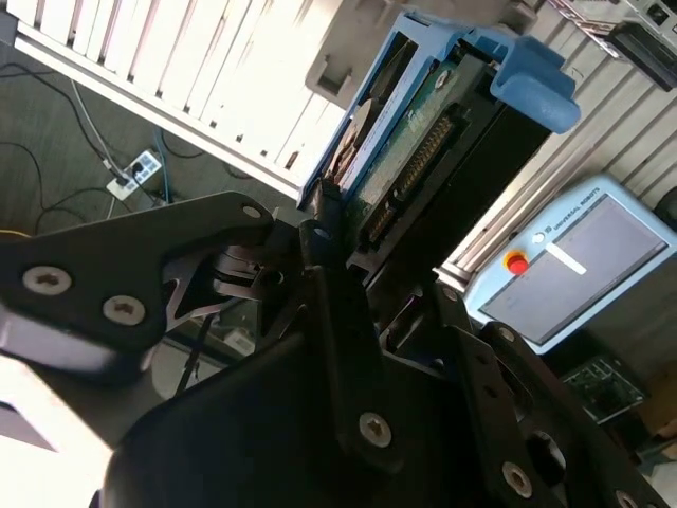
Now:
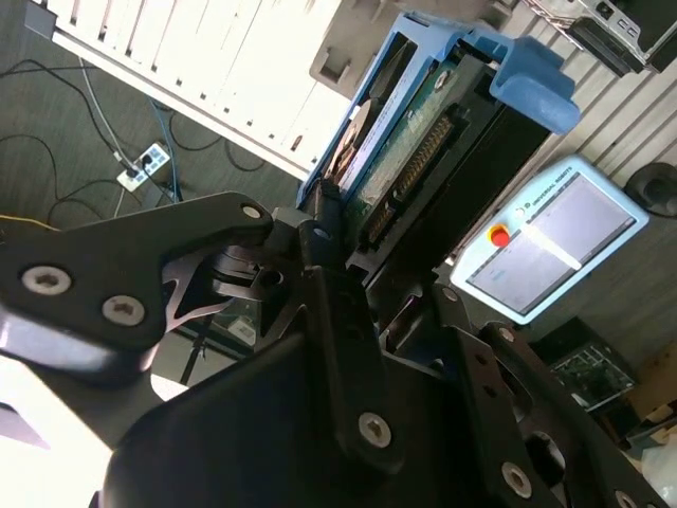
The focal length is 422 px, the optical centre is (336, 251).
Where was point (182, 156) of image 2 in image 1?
[174, 163]
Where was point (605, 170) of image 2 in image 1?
[635, 191]
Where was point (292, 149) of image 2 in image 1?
[286, 167]
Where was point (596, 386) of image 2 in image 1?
[604, 399]
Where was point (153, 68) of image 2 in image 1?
[130, 77]
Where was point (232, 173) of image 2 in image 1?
[226, 181]
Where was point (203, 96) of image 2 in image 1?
[187, 109]
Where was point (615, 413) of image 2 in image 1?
[622, 424]
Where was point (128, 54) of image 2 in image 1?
[101, 62]
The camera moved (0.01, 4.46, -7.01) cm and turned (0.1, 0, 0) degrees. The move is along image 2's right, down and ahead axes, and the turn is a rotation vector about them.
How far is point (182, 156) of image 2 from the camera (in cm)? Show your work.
In image 1: (174, 163)
Lens distortion: small
Corrected for the turn = (174, 163) rotated by (-0.1, 0, 0) degrees = (174, 164)
Disparity in x = 174 - 182 = -8 px, too small to triangulate
Depth ≈ 158.1 cm
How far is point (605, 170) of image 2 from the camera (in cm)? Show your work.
In image 1: (635, 191)
Lens distortion: small
Corrected for the turn = (635, 191) rotated by (-0.1, 0, 0) degrees = (635, 192)
Disparity in x = 635 - 605 = 30 px
Pixels from centre = 635 - 336 = 299 px
Depth = (focal length × move right - pixels from centre × move ahead) / disparity = (422 × 0.01 - 299 × (-7.01)) / 30 = (4.22 - (-2095.99)) / 30 = 2100.21 / 30 = 70.0 cm
